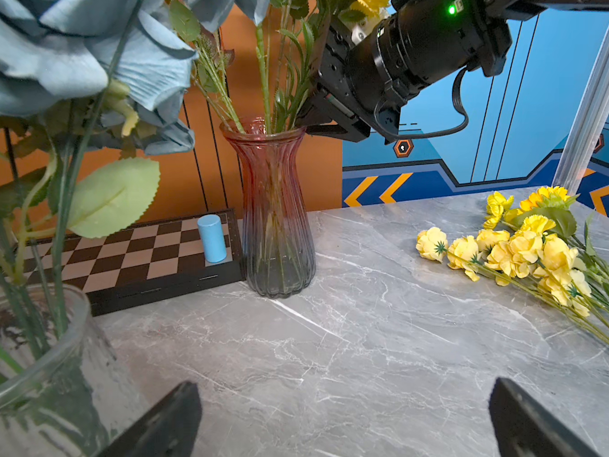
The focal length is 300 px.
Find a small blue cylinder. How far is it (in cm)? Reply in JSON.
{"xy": [210, 222], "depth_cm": 40.7}
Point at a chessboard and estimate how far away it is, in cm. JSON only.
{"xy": [143, 265], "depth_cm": 42.1}
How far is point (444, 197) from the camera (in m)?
0.73
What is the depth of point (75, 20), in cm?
12.0
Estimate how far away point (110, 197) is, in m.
0.16
